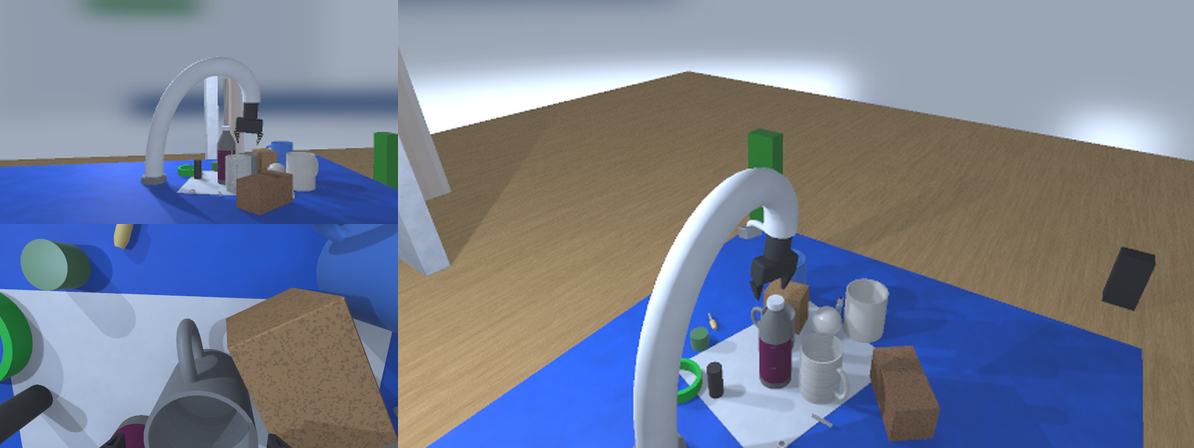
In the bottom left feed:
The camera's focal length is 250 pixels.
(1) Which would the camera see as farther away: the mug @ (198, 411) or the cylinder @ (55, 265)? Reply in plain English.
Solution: Out of the mug @ (198, 411) and the cylinder @ (55, 265), the one further from the camera is the mug.
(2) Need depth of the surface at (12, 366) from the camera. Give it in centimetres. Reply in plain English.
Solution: The surface at (12, 366) appears at a camera distance of 22.7 centimeters.
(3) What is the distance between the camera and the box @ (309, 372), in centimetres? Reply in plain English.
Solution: The distance from the camera to the box @ (309, 372) comes out to 12.5 centimeters.
